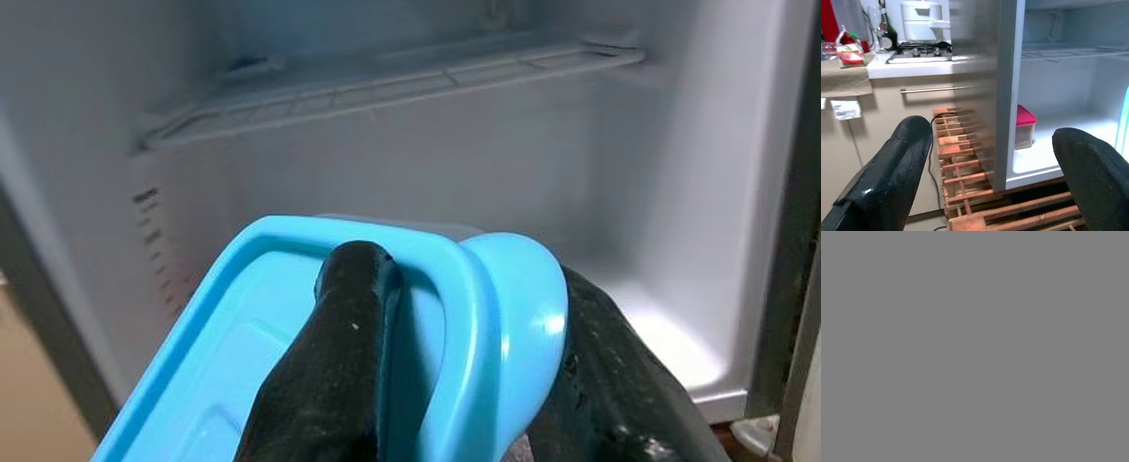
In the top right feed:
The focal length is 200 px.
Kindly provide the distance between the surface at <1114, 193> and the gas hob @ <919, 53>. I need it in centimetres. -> In the real scene, the surface at <1114, 193> and the gas hob @ <919, 53> are separated by 79.7 cm, point to point.
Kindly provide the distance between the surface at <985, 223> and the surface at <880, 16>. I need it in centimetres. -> In the real scene, the surface at <985, 223> and the surface at <880, 16> are separated by 101.4 cm, point to point.
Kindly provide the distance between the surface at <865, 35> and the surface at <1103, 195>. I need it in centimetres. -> In the real scene, the surface at <865, 35> and the surface at <1103, 195> are separated by 112.8 cm, point to point.
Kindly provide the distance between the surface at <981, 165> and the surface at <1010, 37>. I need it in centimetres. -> In the real scene, the surface at <981, 165> and the surface at <1010, 37> are separated by 27.6 cm, point to point.
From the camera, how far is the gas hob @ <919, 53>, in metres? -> The camera is separated from the gas hob @ <919, 53> by 0.763 m.
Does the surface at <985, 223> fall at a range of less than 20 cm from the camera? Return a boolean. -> false
